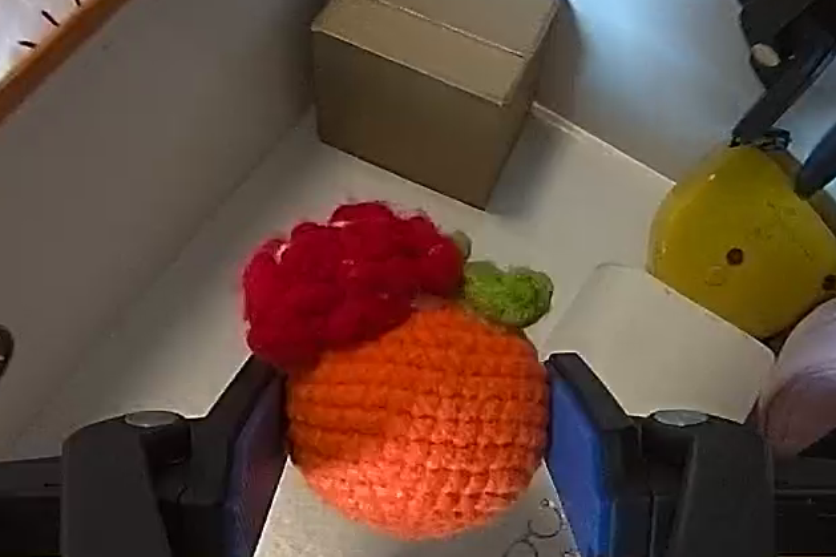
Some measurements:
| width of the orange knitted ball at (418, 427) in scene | 0.036m |
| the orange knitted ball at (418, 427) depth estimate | 0.126m |
